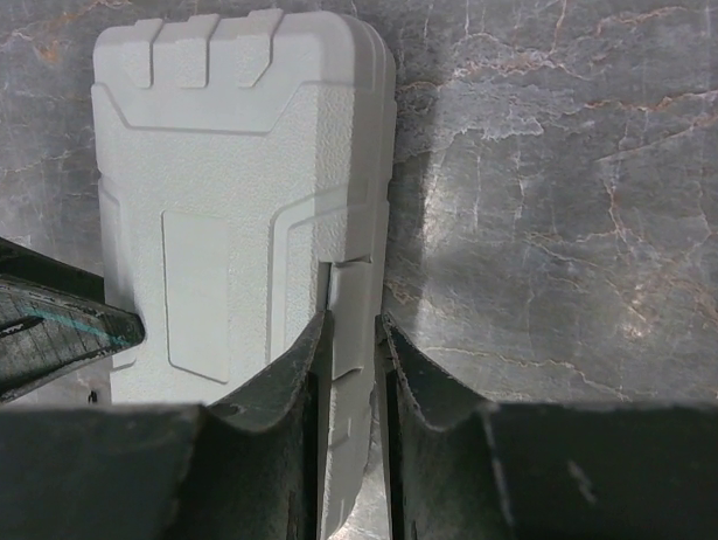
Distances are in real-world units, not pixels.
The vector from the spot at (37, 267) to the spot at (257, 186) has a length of 12.2 cm.
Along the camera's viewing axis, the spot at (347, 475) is 17.8 cm out.
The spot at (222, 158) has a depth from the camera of 15.4 cm.
